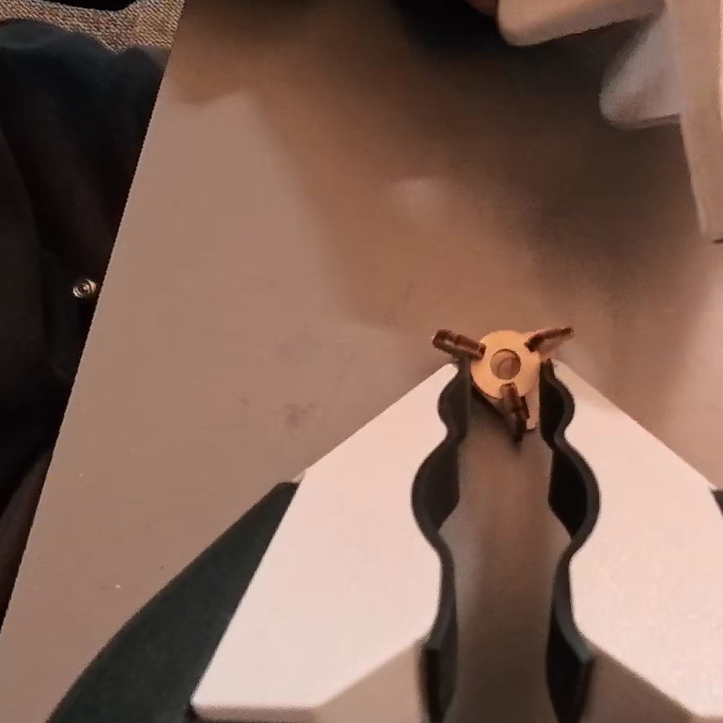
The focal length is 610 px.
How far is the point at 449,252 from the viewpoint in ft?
0.583

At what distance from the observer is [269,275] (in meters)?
0.189

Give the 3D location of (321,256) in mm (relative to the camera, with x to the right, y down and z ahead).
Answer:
(-8, -29, 187)

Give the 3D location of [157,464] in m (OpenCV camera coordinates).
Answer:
(-0.050, 0.029, 0.179)

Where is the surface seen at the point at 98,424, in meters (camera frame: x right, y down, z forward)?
(-0.067, 0.019, 0.187)

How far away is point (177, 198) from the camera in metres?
0.204

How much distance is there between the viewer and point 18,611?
175 millimetres

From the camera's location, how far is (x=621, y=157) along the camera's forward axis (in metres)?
0.173

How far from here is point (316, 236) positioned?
0.189m

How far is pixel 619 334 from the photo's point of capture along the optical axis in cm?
15.7

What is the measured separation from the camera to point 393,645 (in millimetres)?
68

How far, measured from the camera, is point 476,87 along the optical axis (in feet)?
0.631
